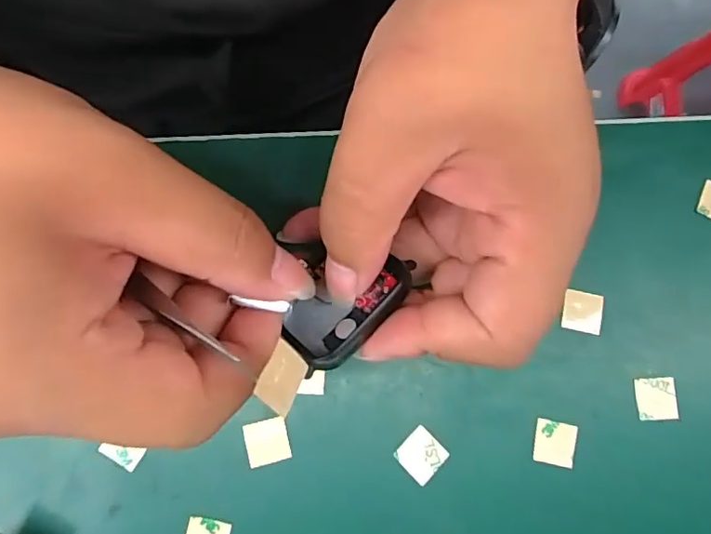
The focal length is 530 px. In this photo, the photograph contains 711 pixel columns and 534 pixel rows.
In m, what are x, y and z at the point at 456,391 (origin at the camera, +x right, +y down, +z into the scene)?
(0.039, 0.047, 0.204)

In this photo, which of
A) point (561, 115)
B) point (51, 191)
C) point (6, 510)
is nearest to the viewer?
point (51, 191)

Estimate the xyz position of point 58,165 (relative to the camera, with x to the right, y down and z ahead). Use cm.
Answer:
(-6.7, -2.3, 12.0)

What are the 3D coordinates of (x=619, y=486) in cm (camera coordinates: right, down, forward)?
(9.9, 8.1, 20.2)

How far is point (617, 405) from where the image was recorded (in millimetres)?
206

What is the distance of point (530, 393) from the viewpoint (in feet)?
0.672

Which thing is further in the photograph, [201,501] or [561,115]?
[201,501]

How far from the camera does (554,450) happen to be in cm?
20.2

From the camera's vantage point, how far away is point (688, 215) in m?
0.216

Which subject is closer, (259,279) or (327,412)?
(259,279)

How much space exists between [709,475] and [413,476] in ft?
0.362

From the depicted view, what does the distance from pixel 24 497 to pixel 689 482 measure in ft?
0.799

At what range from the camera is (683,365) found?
8.11 inches

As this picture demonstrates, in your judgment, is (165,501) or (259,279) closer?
(259,279)

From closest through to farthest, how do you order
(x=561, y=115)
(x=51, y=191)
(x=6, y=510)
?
(x=51, y=191) → (x=561, y=115) → (x=6, y=510)

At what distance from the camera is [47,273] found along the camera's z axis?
114mm

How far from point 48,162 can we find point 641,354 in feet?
0.680

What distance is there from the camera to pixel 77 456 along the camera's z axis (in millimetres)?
201

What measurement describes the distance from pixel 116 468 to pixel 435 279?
0.444 feet

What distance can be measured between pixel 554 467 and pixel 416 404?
0.056m

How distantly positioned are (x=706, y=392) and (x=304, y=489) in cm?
15.8

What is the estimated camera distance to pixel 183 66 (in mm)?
284

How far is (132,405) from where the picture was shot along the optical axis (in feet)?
0.401
